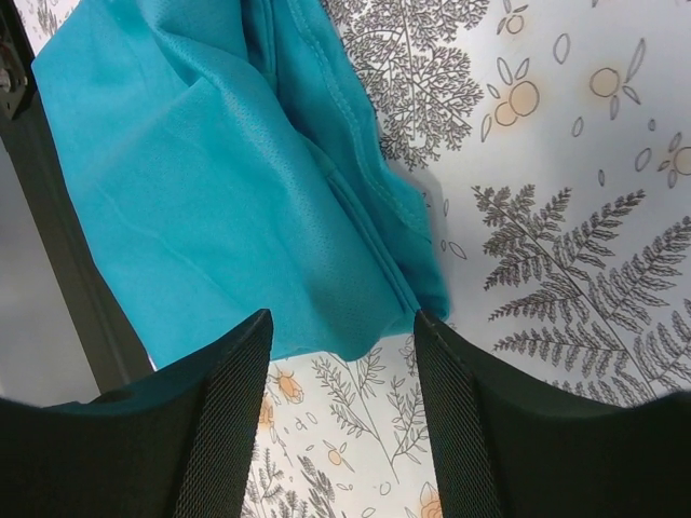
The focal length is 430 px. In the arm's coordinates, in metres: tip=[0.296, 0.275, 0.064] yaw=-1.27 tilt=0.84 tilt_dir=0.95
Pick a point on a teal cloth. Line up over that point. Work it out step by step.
Teal cloth: pixel (233, 189)
Spot straight below the gripper: (354, 311)
Gap right in the image ~ -0.062 m
Gap up in the image ~ 0.042 m
Image right, in the arm's axes = (cos(yaw), sin(yaw)) = (cos(-1.27), sin(-1.27)) = (0.296, -0.955)
Image up, in the arm's axes = (-sin(yaw), cos(yaw)) = (0.955, 0.296)
Move = gap right * image right + gap up * image up = -0.062 * (0.296, -0.955) + 0.042 * (0.955, 0.296) = (0.022, 0.072) m
New position = tip + move = (0.296, 0.275) + (0.022, 0.072) = (0.318, 0.347) m
Length of the move = sqrt(0.022**2 + 0.072**2) = 0.075 m
Lined up to begin with (within 0.02 m)? 0.075 >= 0.02, so no
